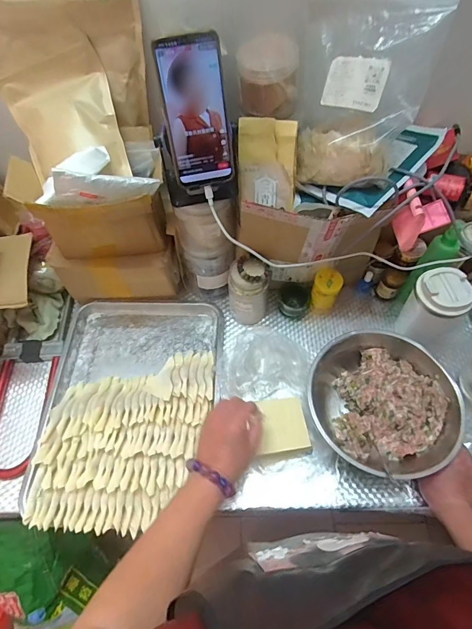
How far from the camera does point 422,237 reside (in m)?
0.703

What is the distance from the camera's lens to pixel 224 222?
2.038 ft

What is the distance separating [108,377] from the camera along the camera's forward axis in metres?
0.691

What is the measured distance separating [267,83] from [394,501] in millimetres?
644

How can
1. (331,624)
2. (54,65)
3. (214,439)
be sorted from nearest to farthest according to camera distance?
(331,624) → (214,439) → (54,65)

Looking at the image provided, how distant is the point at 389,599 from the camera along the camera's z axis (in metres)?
0.228

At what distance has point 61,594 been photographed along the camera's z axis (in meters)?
0.888

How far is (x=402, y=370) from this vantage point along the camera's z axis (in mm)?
635

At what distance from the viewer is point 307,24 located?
53.5cm

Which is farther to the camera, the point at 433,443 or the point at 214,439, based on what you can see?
the point at 433,443

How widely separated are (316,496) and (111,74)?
718 millimetres

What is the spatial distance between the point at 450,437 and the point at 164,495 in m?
0.453

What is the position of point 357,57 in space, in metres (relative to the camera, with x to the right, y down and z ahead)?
(0.166, -0.351, 0.510)

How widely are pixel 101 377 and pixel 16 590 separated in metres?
0.553

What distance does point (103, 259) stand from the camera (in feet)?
2.136

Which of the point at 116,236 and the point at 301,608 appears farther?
the point at 116,236

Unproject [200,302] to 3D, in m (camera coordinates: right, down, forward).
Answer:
(-0.073, -0.025, 0.768)

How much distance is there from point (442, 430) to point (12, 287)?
0.765 metres

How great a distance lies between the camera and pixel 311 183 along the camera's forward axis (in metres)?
0.585

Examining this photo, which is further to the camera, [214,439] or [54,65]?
[54,65]

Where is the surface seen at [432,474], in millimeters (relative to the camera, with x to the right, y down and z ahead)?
(282, 230, 535)

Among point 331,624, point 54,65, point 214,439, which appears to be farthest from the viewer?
point 54,65

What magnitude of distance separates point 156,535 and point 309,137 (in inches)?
22.41
